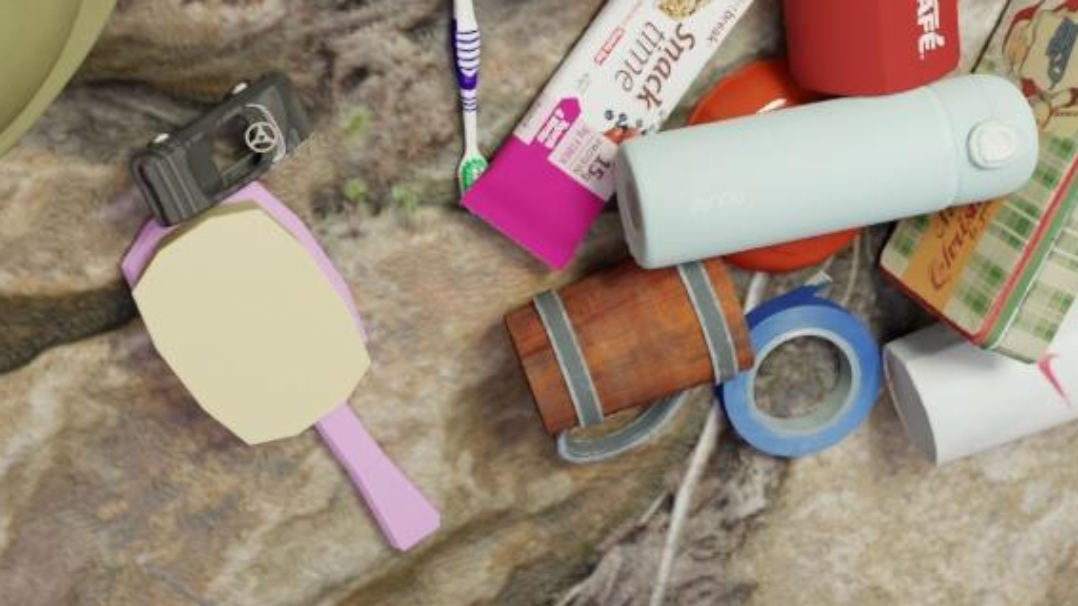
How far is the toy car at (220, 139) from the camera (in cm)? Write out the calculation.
Edges: (144, 198), (300, 100)
Real size across the line of sight ~ 8.7 cm
Size in pixels = sqrt((300 - 144)**2 + (198 - 100)**2) = 184 px
Focal length ~ 1750 px
Distance = focal length * real size / size in pixels = 1750 * 8.7 / 184 = 82.7 cm
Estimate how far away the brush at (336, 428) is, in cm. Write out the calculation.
Edges: (138, 232), (439, 526)
Real size across the line of sight ~ 21.1 cm
Size in pixels = sqrt((439 - 138)**2 + (526 - 232)**2) = 421 px
Distance = focal length * real size / size in pixels = 1750 * 21.1 / 421 = 87.7 cm
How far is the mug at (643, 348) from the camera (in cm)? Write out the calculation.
Edges: (529, 389), (742, 309)
Real size across the line of sight ~ 11.9 cm
Size in pixels = sqrt((742 - 529)**2 + (389 - 309)**2) = 228 px
Distance = focal length * real size / size in pixels = 1750 * 11.9 / 228 = 91.3 cm
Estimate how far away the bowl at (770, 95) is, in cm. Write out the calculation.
Edges: (745, 65), (802, 270)
Real size across the line of sight ~ 11.3 cm
Size in pixels = sqrt((802 - 745)**2 + (270 - 65)**2) = 213 px
Distance = focal length * real size / size in pixels = 1750 * 11.3 / 213 = 92.8 cm
